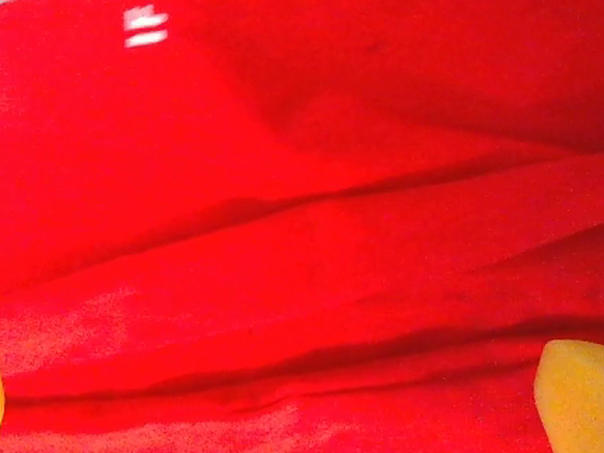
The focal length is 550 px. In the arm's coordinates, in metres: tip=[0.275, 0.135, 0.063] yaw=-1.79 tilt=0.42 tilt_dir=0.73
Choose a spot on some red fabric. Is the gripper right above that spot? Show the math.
Red fabric: pixel (266, 245)
Where the gripper would land: (324, 282)
Gap right in the image ~ -0.015 m
Gap up in the image ~ 0.007 m
Image right, in the arm's axes = (cos(yaw), sin(yaw)) = (cos(-1.79), sin(-1.79)) = (-0.217, -0.976)
Image up, in the arm's axes = (-sin(yaw), cos(yaw)) = (0.976, -0.217)
Move = gap right * image right + gap up * image up = -0.015 * (-0.217, -0.976) + 0.007 * (0.976, -0.217) = (0.010, 0.013) m
Goal = tip + move = (0.275, 0.135) + (0.010, 0.013) = (0.285, 0.148) m
Length of the move = sqrt(0.010**2 + 0.013**2) = 0.016 m
Lined up (within 0.02 m)? 0.016 < 0.02, so yes
